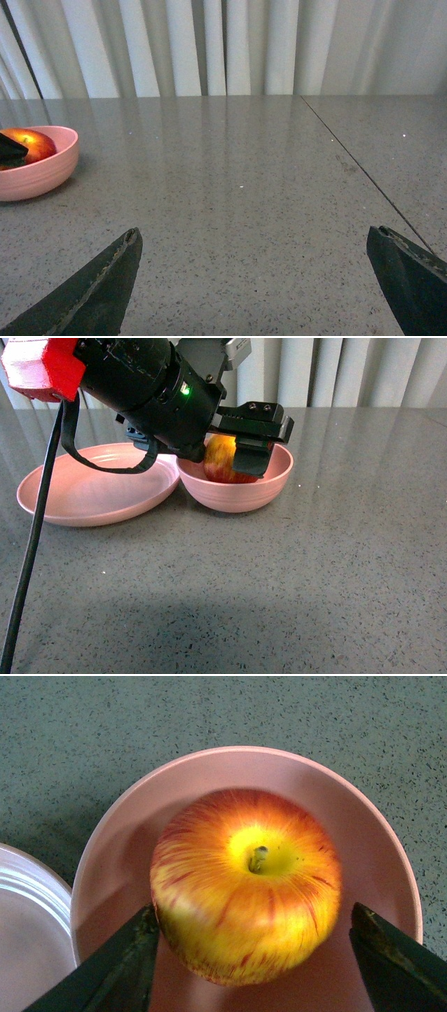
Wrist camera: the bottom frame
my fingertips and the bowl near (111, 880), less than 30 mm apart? no
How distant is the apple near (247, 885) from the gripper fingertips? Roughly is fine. 2 cm
